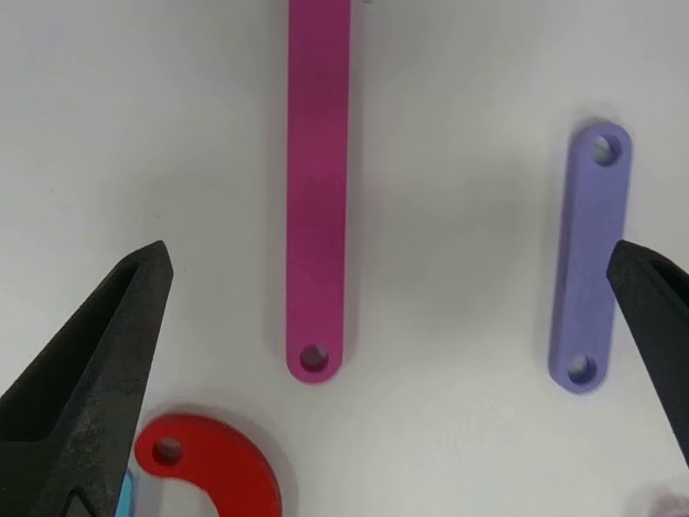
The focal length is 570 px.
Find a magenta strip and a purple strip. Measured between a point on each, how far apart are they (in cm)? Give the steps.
Magenta strip: pixel (316, 176), depth ≈ 16.9 cm
Purple strip: pixel (592, 253), depth ≈ 18.1 cm
Difference in the image plane ≈ 9.1 cm
Depth difference = 18.1 - 16.9 = 1.2 cm
Distance = √(difference in the image plane² + depth difference²) = √(9.1² + 1.2²) = 9.2 cm
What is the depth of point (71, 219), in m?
0.17
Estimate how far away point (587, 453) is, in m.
0.20
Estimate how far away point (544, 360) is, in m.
0.19
